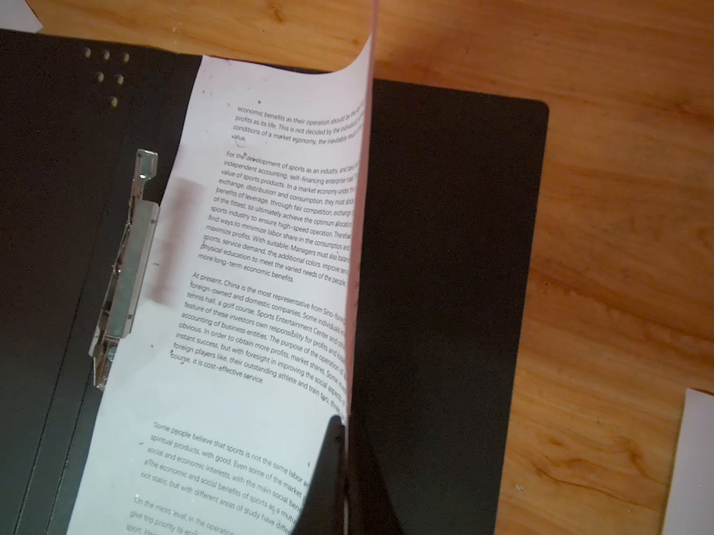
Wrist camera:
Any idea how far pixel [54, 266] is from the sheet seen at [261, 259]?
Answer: 13.5 cm
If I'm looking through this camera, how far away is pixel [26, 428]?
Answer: 17.3 cm
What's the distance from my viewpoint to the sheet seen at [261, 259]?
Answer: 17.3 cm
